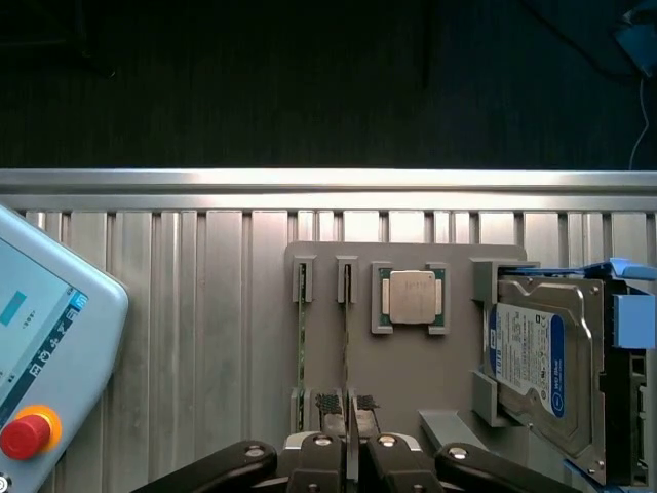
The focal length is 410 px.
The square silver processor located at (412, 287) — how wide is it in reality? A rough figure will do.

4 cm

